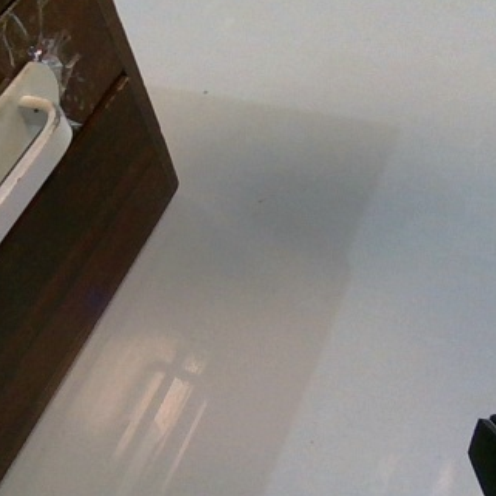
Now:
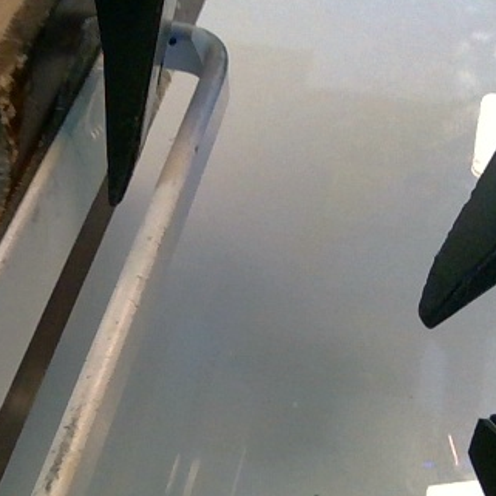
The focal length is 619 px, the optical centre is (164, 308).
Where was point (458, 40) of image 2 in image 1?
out of view
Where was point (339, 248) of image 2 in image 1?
[386, 313]
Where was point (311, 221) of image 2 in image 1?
[365, 286]
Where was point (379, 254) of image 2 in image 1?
[422, 323]
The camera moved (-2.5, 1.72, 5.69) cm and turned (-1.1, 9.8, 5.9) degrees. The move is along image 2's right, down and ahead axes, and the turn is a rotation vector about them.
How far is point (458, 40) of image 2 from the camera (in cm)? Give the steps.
In image 1: out of view, so can't triangulate
Estimated depth ≈ 38.2 cm
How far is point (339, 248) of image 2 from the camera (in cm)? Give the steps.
In image 1: (386, 313)
Lens distortion: small
With the camera's turn undone = (386, 313) rotated by (1.1, -9.8, -5.9) degrees = (271, 285)
Shift in x = 271 - 339 = -68 px
Pixels from centre = 271 - 164 = 107 px
Depth = (focal length × move right - pixels from centre × move ahead) / shift = (619 × (-2.5) - 107 × 5.69) / (-68) = (-1547.5 - 608.83) / (-68) = -2156.33 / (-68) = 31.7 cm
